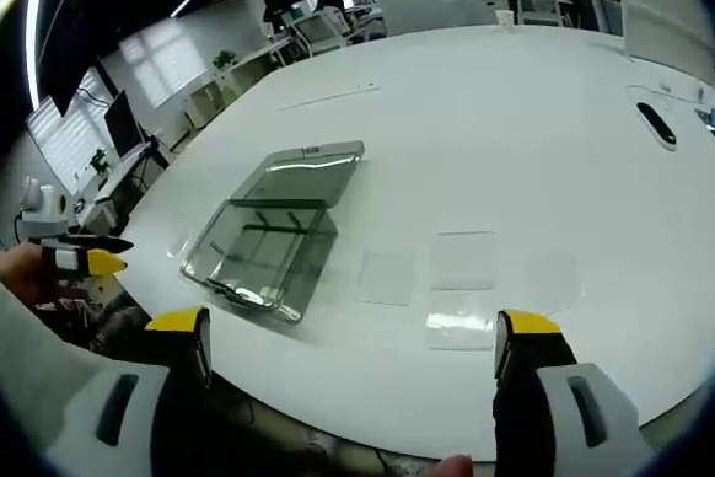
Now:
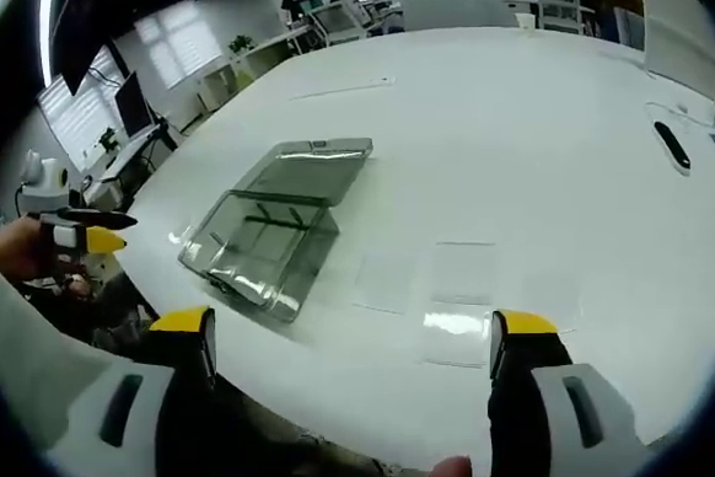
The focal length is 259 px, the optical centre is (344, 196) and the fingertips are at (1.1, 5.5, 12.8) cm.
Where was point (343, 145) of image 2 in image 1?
[335, 149]
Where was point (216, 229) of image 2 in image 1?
[216, 239]
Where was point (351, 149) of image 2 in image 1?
[344, 152]
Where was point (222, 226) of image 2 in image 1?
[222, 236]
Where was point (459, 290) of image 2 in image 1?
[461, 277]
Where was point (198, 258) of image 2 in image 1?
[200, 268]
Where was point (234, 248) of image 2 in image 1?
[235, 257]
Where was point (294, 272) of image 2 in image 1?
[297, 274]
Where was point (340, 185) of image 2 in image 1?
[336, 186]
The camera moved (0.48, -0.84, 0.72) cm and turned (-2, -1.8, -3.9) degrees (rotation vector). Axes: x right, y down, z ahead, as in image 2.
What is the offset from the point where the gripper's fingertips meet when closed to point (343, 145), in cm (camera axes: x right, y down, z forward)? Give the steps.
In image 1: (335, 149)
Lens distortion: small
Corrected for the turn = (335, 149) rotated by (2, 1.8, 3.9) degrees = (347, 139)
Shift in y = 139 - 145 = -6 px, too small to triangulate
Depth ~ 34.0 cm
Right of the camera = (x - centre x) * depth / focal length = (343 - 344) * 34.0 / 259 = -0.1 cm
Down from the camera = (y - centre y) * depth / focal length = (145 - 196) * 34.0 / 259 = -6.7 cm
Offset = (right, down, depth) - fingertips = (-0.1, -6.7, 34.0) - (1.1, 5.5, 12.8) = (-1.2, -12.2, 21.2) cm
Between the fingers? no
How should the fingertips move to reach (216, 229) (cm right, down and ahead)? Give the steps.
In image 1: (216, 239)
Lens distortion: small
Corrected for the turn = (216, 239) rotated by (2, 1.8, 3.9) degrees = (224, 221)
Shift in x = 224 - 216 = 8 px, too small to triangulate
Depth ~ 30.5 cm
Right of the camera ~ -16.6 cm
Down from the camera ~ 4.2 cm
Offset = (right, down, depth) - fingertips = (-16.6, 4.2, 30.5) - (1.1, 5.5, 12.8) = (-17.7, -1.3, 17.7) cm
Between the fingers? no
